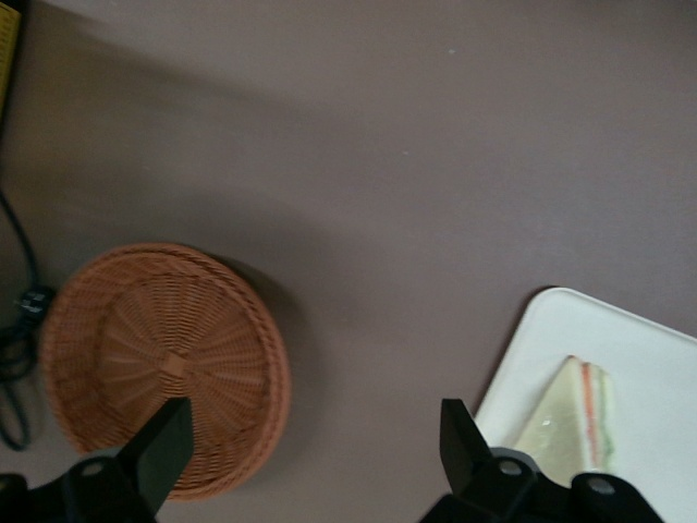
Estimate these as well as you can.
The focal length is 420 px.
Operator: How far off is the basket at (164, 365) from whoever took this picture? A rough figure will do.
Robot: 50 centimetres
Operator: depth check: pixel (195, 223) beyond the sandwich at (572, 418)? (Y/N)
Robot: Y
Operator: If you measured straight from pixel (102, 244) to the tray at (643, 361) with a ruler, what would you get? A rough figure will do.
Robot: 63 centimetres
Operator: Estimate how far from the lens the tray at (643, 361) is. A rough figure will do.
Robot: 45 centimetres
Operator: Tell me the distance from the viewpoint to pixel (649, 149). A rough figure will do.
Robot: 43 centimetres
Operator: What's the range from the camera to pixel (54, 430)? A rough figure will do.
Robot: 55 centimetres
